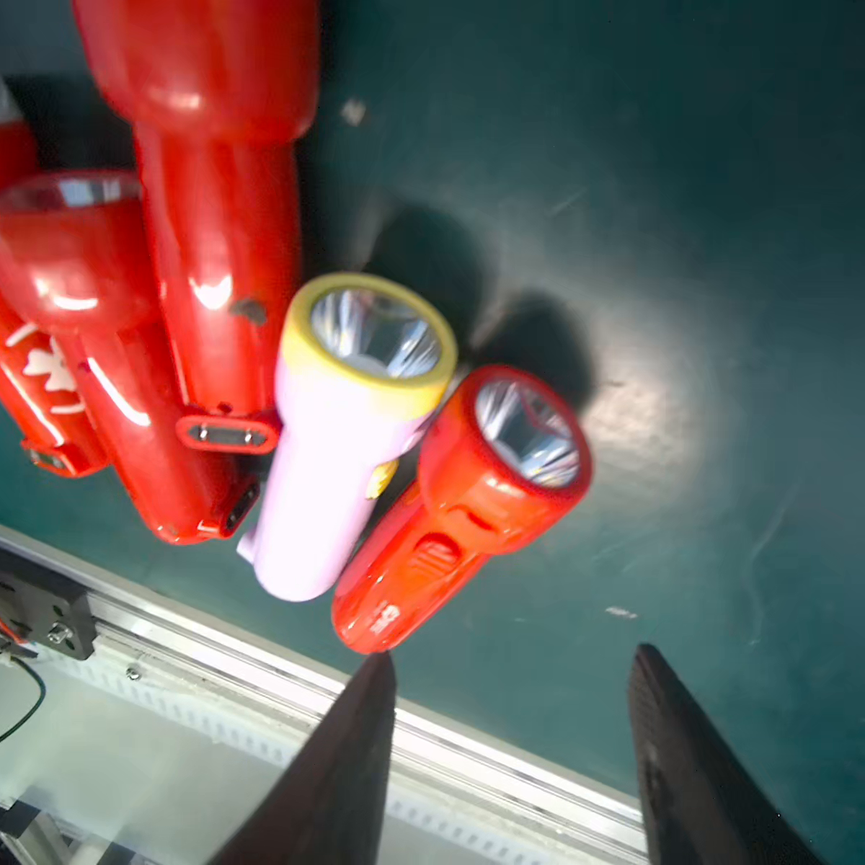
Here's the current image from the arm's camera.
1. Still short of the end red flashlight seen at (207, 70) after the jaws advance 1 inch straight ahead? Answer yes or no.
Yes
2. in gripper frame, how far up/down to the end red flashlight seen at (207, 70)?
Up by 10.2 cm
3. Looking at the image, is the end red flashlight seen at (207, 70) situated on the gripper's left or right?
left
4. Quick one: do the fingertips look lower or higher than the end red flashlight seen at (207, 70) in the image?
Lower
